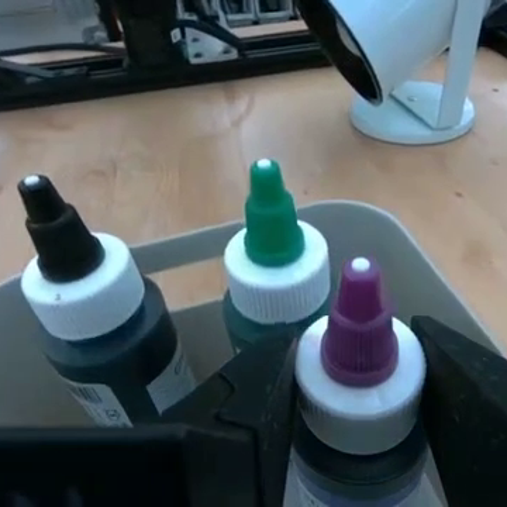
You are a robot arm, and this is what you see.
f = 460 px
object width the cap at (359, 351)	0.01m
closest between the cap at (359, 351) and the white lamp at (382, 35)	the cap
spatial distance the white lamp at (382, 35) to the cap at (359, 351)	0.25m
